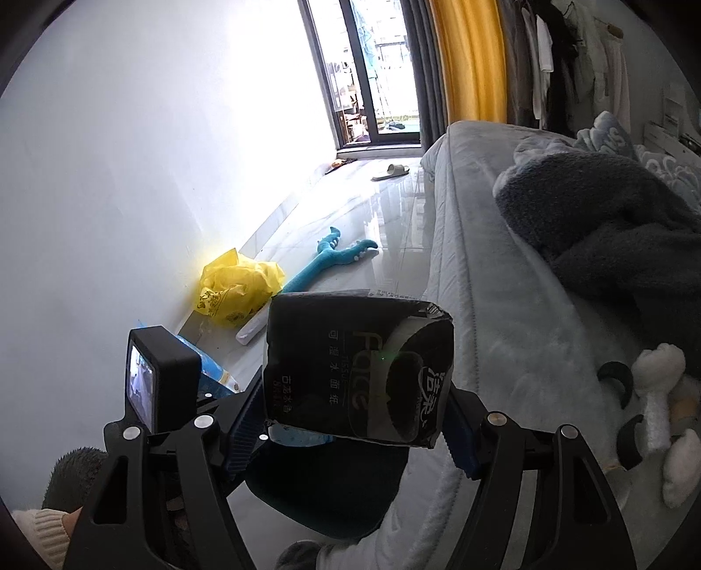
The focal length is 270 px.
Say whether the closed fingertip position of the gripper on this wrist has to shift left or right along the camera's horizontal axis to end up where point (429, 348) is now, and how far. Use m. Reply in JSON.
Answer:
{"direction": "right", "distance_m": 0.025}

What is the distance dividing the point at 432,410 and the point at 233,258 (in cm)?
96.9

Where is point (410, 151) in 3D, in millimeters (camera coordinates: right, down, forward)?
(454, -1094, 1798)

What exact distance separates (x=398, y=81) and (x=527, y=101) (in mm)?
1003

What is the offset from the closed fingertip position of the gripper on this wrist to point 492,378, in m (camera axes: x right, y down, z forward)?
(0.120, 0.034, 0.071)

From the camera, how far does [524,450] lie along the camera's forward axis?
5.4cm

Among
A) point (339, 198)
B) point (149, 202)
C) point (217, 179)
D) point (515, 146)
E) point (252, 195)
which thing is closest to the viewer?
point (515, 146)

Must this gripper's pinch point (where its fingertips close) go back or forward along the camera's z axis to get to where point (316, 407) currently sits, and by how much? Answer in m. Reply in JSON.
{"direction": "back", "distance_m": 0.035}

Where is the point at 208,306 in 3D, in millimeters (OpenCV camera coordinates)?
(-477, 36, 817)

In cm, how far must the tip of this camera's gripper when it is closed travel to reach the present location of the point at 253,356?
78.3

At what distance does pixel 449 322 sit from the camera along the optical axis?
0.089 metres

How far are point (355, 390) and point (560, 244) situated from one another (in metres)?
0.286

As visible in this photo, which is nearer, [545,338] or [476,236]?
[545,338]

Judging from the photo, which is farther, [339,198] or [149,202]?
[339,198]

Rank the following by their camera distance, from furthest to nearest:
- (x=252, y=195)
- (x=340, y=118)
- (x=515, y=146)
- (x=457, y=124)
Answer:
(x=340, y=118)
(x=252, y=195)
(x=457, y=124)
(x=515, y=146)

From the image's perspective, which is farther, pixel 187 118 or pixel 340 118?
pixel 340 118

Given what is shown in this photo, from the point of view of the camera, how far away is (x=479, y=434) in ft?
0.224

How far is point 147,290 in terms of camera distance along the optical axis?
0.713 m

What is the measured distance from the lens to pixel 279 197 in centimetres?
139.1

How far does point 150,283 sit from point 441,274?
877 millimetres

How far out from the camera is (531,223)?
0.253 metres

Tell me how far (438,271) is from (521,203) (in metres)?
0.186

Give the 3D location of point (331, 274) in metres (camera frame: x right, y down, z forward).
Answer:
(-0.074, -0.082, 1.030)

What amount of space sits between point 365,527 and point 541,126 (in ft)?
6.449

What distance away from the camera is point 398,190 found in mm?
1441

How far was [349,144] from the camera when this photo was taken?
2090 mm

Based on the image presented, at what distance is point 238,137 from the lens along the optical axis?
3.299 ft
